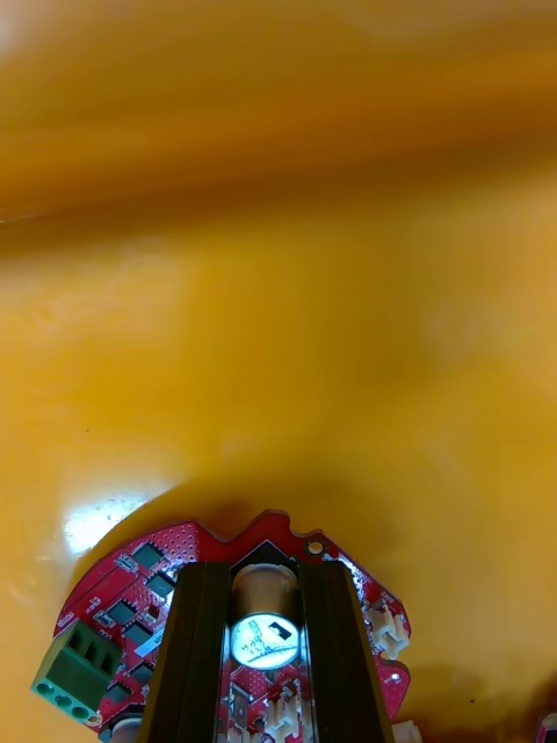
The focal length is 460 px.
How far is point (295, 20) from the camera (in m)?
0.078
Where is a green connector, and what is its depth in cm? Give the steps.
Pixel: (76, 671)
Endpoints: (47, 655), (107, 685)
Span in pixels = √((107 − 47)² + (685 − 655)²) = 67 px
Real span ≈ 1.6 cm
Depth = focal length × real span / span in pixels = 460 × 1.6 / 67 = 11.0 cm
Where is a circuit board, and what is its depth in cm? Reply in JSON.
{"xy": [130, 597], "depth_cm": 10.9}
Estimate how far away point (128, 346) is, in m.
0.095
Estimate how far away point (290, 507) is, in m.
0.115
